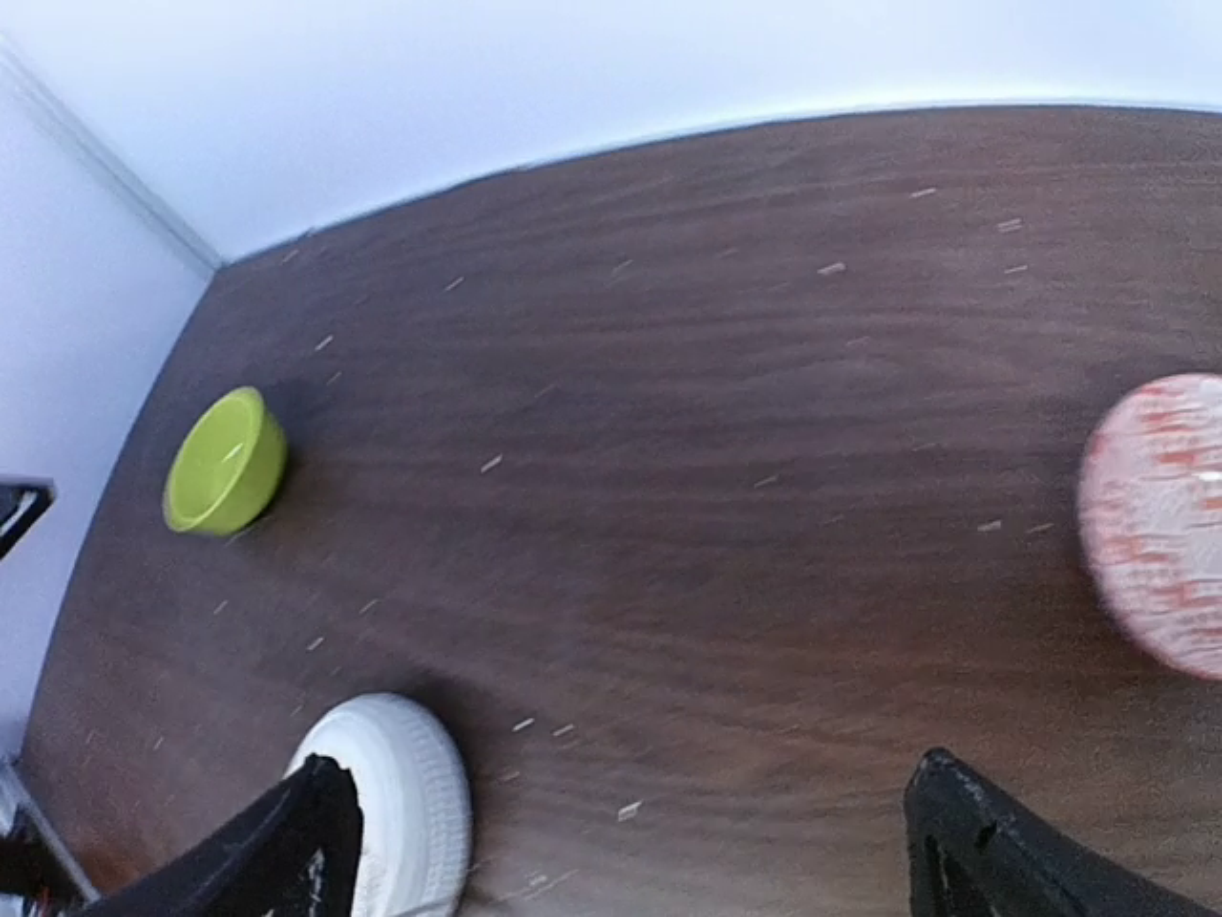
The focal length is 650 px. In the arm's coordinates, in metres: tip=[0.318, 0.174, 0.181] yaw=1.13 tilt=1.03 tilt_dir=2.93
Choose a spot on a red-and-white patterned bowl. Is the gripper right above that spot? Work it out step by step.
Red-and-white patterned bowl: at (1159, 518)
Where the gripper would land: (789, 807)
Error right in the image ~ 0.176 m
Error up in the image ~ 0.081 m
Image right, in the arm's axes = (cos(yaw), sin(yaw)) = (cos(1.13), sin(1.13)) = (0.427, 0.904)
Image up, in the arm's axes = (-sin(yaw), cos(yaw)) = (-0.904, 0.427)
Move = error right * image right + error up * image up = 0.176 * (0.427, 0.904) + 0.081 * (-0.904, 0.427) = (0.002, 0.194) m
Target = tip + move = (0.318, 0.174) + (0.002, 0.194) = (0.320, 0.368) m
Distance to move = sqrt(0.002**2 + 0.194**2) = 0.194 m
Lined up (within 0.02 m)? 0.194 >= 0.02, so no
